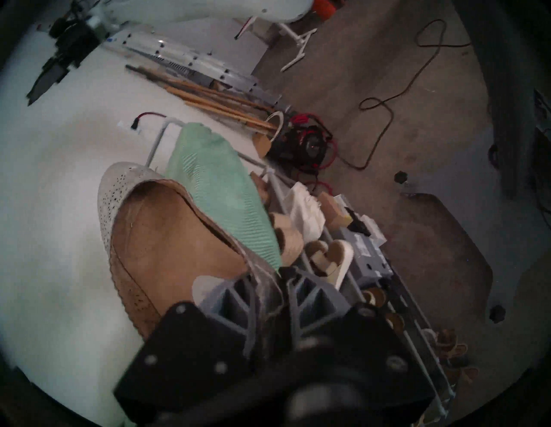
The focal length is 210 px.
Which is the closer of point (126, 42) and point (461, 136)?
point (461, 136)

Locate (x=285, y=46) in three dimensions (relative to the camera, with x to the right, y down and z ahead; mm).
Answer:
(174, -2514, 2902)

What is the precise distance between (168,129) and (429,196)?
1395 mm

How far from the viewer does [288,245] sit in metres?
0.454

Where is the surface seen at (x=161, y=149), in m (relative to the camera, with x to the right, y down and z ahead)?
(-0.531, -0.293, 0.935)

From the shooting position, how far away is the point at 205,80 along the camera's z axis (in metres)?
3.003

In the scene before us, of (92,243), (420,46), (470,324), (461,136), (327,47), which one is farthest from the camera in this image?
(327,47)

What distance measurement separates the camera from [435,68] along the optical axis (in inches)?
40.12

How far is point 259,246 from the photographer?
1.016ft

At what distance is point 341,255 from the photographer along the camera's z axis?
1.788 feet

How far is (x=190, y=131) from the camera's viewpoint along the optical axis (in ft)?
1.611

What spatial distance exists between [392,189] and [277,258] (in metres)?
1.023

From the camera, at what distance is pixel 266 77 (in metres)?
3.115

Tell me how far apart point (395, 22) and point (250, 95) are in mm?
1459

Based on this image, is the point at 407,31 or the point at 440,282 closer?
the point at 440,282

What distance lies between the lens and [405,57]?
3.972 ft

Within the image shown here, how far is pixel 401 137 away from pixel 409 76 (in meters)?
0.468

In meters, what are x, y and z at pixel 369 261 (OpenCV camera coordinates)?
(0.308, 0.160, 0.663)

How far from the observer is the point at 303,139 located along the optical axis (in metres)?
1.414

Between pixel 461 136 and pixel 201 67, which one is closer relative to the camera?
pixel 461 136

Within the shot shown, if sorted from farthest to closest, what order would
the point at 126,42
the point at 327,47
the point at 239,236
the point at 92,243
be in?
the point at 327,47
the point at 126,42
the point at 92,243
the point at 239,236

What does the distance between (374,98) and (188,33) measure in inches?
130.58

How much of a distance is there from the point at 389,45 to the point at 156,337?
204.8 centimetres
